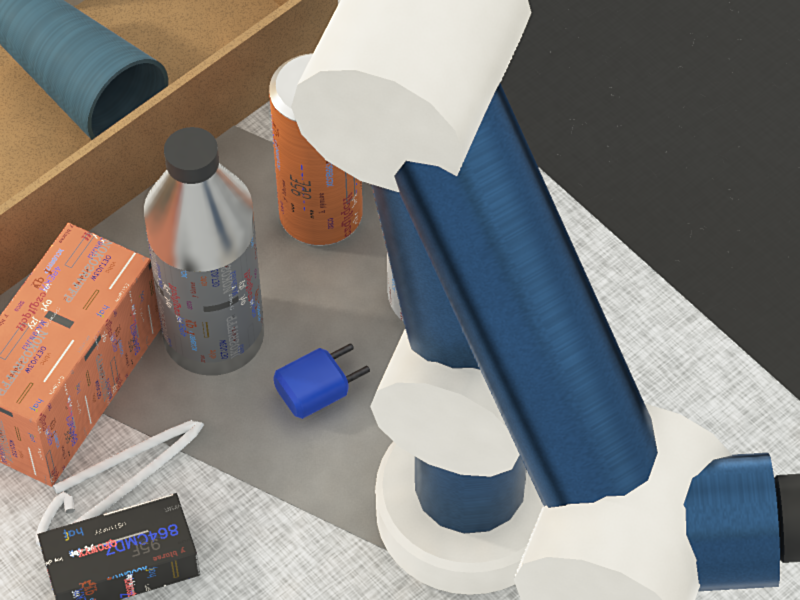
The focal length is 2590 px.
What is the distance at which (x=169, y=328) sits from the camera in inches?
61.21

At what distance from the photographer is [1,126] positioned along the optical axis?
1685 mm

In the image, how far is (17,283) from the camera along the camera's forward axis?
1.619 m

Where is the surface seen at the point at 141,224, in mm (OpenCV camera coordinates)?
(-164, -48, 1643)

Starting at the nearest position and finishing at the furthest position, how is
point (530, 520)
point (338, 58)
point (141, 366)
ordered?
point (338, 58)
point (530, 520)
point (141, 366)

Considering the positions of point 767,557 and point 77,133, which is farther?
point 77,133

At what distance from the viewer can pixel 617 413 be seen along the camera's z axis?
3.954ft

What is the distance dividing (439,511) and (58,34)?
41.1cm

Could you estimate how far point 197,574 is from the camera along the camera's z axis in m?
1.502

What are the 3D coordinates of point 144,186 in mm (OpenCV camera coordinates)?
(-163, -73, 1655)

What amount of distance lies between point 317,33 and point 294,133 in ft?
0.561

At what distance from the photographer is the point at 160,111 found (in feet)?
5.289

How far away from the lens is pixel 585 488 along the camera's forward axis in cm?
120.8

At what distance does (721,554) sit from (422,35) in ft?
0.929

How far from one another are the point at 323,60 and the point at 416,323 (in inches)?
8.19

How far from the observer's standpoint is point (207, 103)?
1646 mm

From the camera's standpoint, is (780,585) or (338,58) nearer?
(338,58)

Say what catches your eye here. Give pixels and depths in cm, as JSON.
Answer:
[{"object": "plug", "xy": [314, 381], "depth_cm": 155.1}, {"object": "bottle", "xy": [204, 258], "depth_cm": 147.6}]
